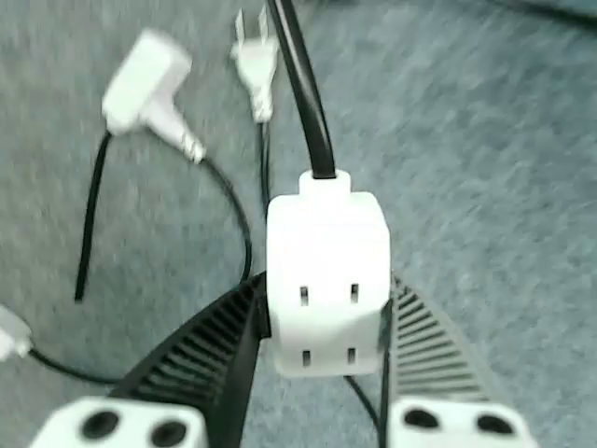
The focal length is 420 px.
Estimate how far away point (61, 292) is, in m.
0.300
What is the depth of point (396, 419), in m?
0.072
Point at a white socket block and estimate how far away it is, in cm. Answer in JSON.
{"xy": [326, 247], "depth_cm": 10.6}
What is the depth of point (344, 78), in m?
0.221
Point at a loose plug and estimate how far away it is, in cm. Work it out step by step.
Location: (254, 69)
Edge pixels: (235, 62), (276, 65)
Size in the image = √((276 - 235)² + (65 - 62)²) = 41 px
Physical size ≈ 2.2 cm
Distance = focal length · physical size / size in the image = 420 · 2.2 / 41 = 22.5 cm
